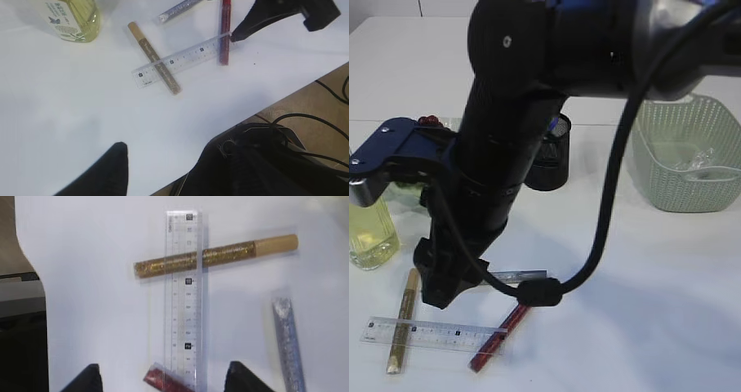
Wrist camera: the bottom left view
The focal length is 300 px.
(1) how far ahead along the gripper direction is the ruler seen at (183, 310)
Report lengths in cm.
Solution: ~12.2 centimetres
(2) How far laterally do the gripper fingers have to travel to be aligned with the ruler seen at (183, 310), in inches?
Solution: 0.8 inches to the right
